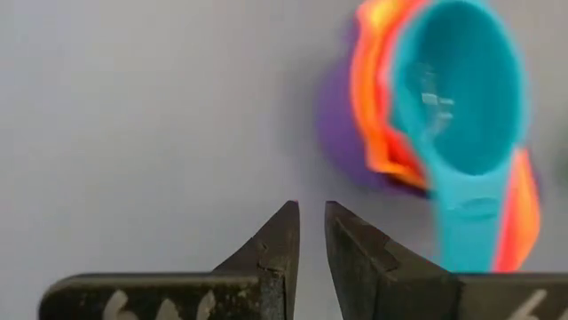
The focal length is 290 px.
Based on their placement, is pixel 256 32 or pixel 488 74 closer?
pixel 488 74

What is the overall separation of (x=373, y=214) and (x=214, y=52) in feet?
0.415

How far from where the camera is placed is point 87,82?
0.425ft

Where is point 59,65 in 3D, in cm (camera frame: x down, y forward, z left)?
(-4.3, 12.7, 10.1)

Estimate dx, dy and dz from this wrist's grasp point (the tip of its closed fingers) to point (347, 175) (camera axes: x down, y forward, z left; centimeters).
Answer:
(-1.2, 5.7, -2.5)

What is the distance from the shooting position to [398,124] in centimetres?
9.9

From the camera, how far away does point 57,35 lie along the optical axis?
0.127 metres

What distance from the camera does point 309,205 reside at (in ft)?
0.520

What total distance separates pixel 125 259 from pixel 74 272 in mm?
20

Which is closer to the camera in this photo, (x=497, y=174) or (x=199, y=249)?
(x=497, y=174)

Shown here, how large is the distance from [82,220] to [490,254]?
0.173 m

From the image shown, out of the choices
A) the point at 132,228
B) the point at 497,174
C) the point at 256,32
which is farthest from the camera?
the point at 256,32

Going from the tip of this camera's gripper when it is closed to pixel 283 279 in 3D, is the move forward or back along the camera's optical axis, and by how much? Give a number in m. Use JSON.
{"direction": "back", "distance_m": 0.052}

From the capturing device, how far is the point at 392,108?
10.0cm

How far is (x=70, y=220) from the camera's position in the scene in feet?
0.412

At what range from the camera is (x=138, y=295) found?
3.6 centimetres

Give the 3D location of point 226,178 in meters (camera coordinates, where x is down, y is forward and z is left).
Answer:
(0.008, 0.146, 0.030)

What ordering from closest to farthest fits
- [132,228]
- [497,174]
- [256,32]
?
[497,174], [132,228], [256,32]

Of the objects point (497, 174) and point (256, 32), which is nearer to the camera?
point (497, 174)

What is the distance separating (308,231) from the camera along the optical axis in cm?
15.8

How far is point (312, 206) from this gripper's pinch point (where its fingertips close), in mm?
50

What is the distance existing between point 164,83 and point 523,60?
0.824 feet

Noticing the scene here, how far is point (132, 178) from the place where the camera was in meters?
0.134

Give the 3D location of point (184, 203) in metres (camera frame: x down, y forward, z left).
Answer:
(0.020, 0.140, 0.050)

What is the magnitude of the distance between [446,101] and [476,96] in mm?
12

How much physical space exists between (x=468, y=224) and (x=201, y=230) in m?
0.116

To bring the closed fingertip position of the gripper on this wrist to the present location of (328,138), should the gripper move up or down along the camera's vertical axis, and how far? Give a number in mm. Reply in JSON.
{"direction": "up", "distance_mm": 33}
